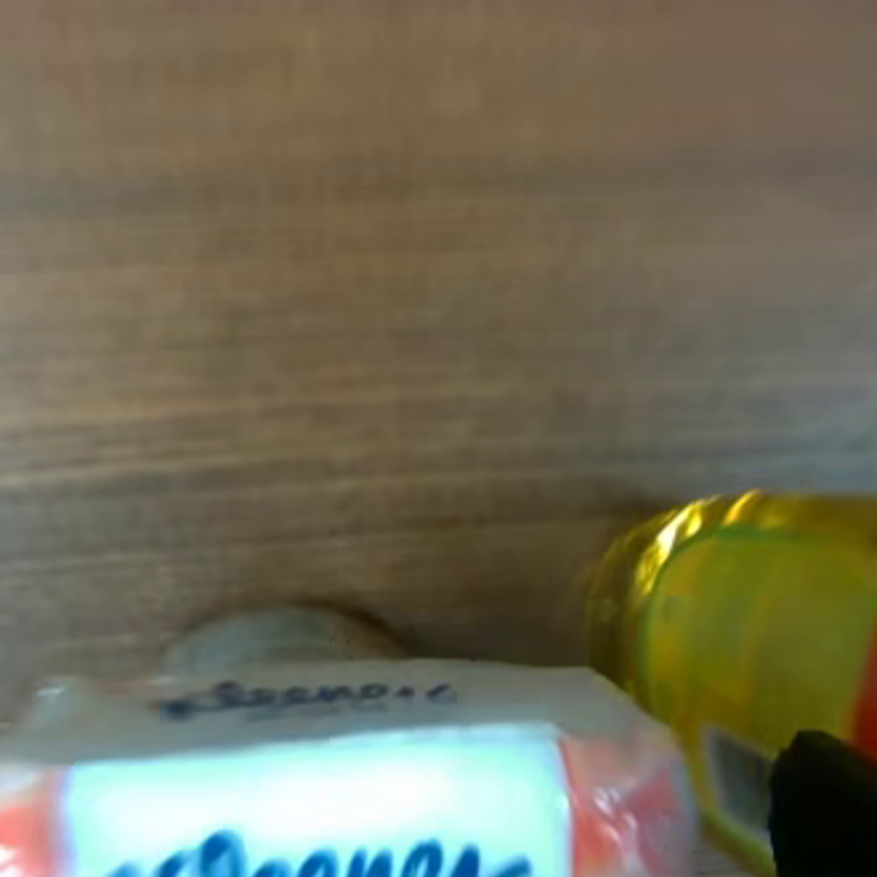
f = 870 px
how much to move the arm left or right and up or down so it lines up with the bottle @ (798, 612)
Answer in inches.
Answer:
right 2.5, up 0.2
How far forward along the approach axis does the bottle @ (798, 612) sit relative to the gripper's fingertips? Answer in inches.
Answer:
1.0
